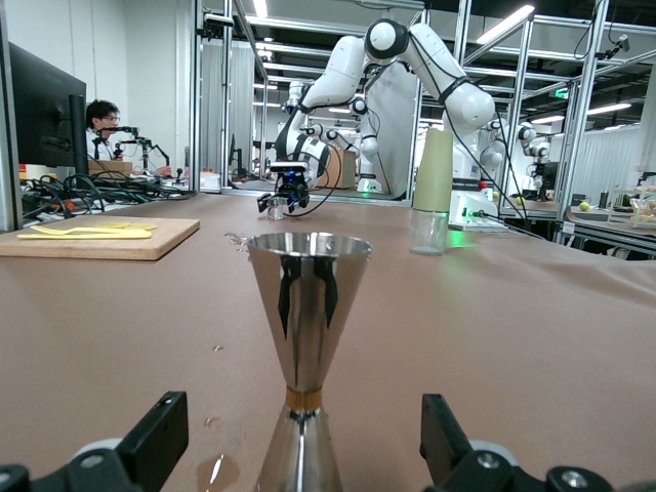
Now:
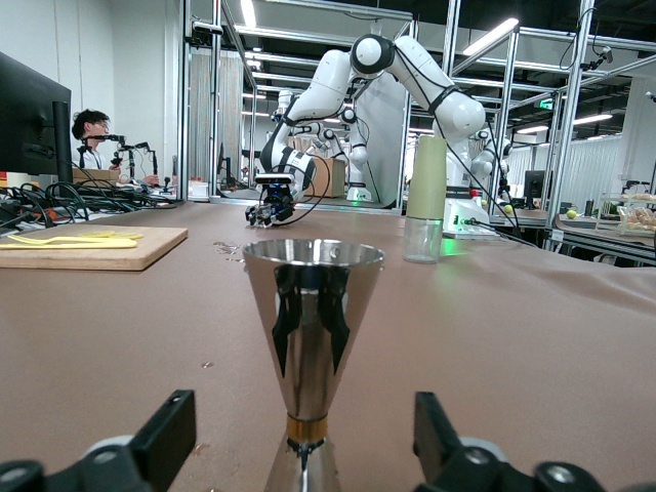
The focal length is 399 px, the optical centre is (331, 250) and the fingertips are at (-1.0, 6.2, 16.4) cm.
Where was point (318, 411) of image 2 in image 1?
[313, 384]
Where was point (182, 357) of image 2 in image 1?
[195, 341]
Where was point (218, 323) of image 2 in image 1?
[228, 310]
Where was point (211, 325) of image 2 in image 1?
[222, 312]
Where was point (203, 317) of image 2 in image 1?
[214, 304]
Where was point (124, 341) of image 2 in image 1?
[141, 326]
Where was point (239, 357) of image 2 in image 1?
[247, 341]
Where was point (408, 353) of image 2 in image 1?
[410, 341]
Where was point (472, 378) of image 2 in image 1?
[471, 367]
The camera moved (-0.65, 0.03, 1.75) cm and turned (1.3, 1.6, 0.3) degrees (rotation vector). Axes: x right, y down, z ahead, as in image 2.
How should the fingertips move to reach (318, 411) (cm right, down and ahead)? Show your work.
Match in image 1: (313, 384)
Lens distortion: small, but there's too little parallax to triangulate reliably
Estimated depth ≈ 13.3 cm
Right of the camera = (x - centre x) × depth / focal length = (318 - 331) × 13.3 / 399 = -0.4 cm
Down from the camera = (y - centre y) × depth / focal length = (411 - 250) × 13.3 / 399 = 5.4 cm
From the fingertips = (right, down, depth) - fingertips = (-0.4, 5.4, 13.3) - (-1.0, 6.2, 16.4) = (0.6, -0.8, -3.1) cm
Between the fingers? maybe
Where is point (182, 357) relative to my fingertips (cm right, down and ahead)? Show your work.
Match in image 1: (195, 341)
Lens distortion: small
Corrected for the turn = (195, 341) rotated by (-1.3, -1.6, -0.3) degrees = (182, 352)
Shift in y = 352 - 357 = -5 px, too small to triangulate
Estimated depth ≈ 29.9 cm
Right of the camera = (x - centre x) × depth / focal length = (182 - 331) × 29.9 / 399 = -11.2 cm
Down from the camera = (y - centre y) × depth / focal length = (357 - 250) × 29.9 / 399 = 8.0 cm
From the fingertips = (right, down, depth) - fingertips = (-11.2, 8.0, 29.9) - (-1.0, 6.2, 16.4) = (-10.2, 1.8, 13.5) cm
Between the fingers? no
